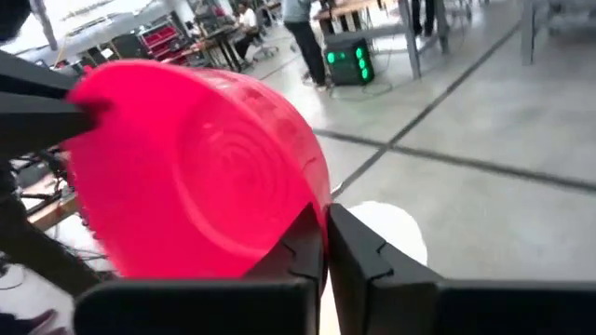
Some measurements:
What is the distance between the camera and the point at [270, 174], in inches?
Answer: Its depth is about 5.3 in.
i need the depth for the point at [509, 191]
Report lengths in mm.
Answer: Maybe 1604 mm.
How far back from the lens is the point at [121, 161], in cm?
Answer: The depth is 14.8 cm.
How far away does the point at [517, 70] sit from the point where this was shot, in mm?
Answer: Estimated at 2533 mm.
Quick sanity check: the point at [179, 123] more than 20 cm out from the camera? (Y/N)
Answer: N.
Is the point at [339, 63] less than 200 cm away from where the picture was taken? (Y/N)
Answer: N.
